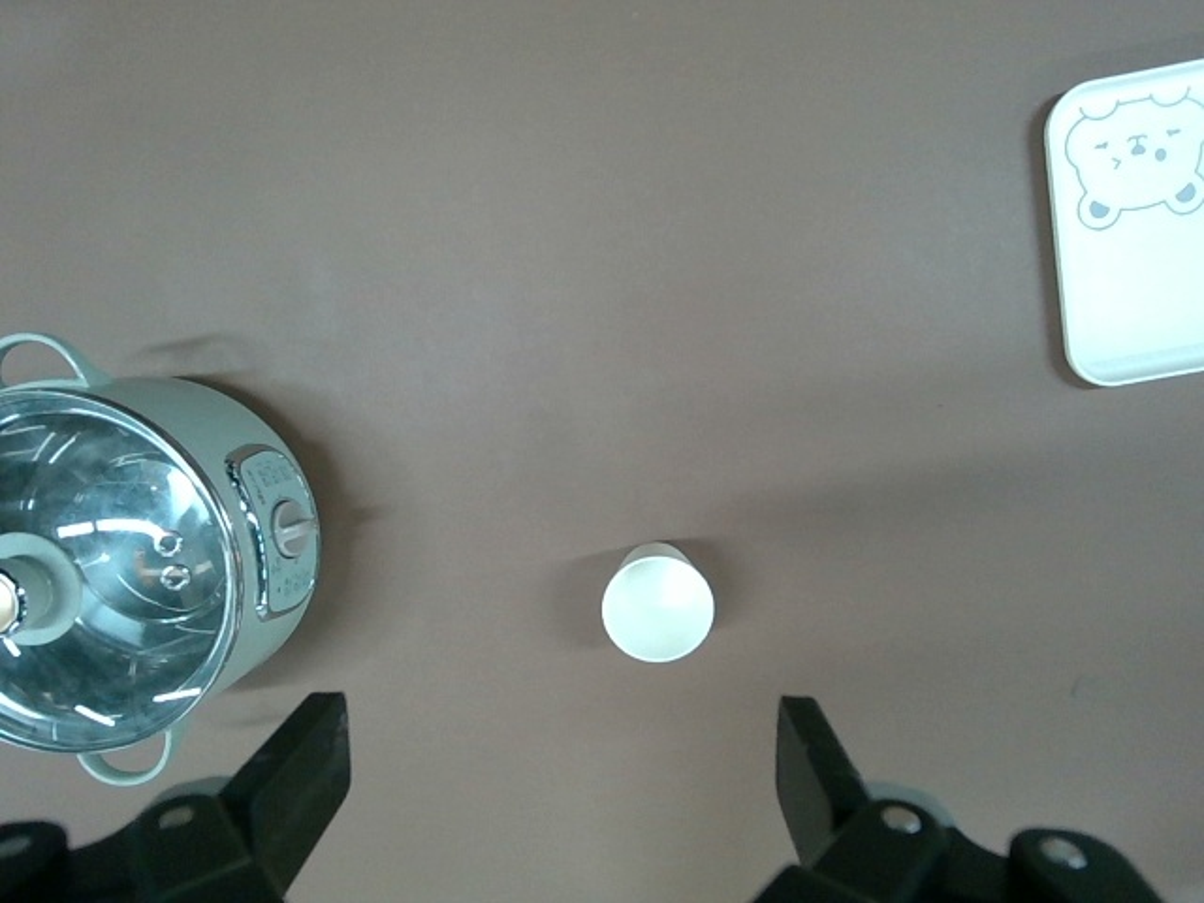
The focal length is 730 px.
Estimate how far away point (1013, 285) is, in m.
0.55
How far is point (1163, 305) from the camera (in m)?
0.54
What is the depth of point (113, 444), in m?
0.51
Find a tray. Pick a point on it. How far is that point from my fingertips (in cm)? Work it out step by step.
Where the fingertips would meet: pixel (562, 735), depth: about 16.4 cm
Tray: pixel (1125, 132), depth: about 53.0 cm
Ahead = object depth - fingertip depth = 53.0 - 16.4 = 36.6 cm
Right of the fingertips: about 39.0 cm
Down from the fingertips: about -30.2 cm
Distance = sqrt(ahead^2 + right^2 + down^2) = sqrt(36.6^2 + 39.0^2 + (-30.2)^2) = 61.4 cm
